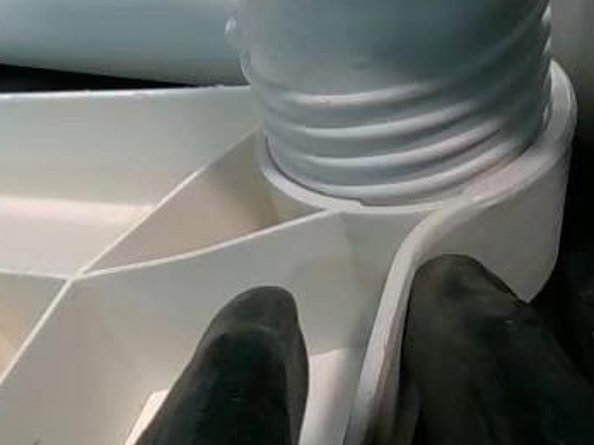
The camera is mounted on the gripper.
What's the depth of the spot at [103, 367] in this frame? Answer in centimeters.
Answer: Maybe 13.9 centimeters.
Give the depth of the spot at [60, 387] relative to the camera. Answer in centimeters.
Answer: Looks like 12.9 centimeters.
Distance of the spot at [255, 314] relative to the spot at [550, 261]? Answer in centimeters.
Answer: Estimated: 6.6 centimeters.
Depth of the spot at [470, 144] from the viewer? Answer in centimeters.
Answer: It's 10.5 centimeters away.
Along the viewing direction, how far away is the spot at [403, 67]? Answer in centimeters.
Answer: Its depth is about 9.7 centimeters.
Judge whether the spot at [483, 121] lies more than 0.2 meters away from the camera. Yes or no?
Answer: no
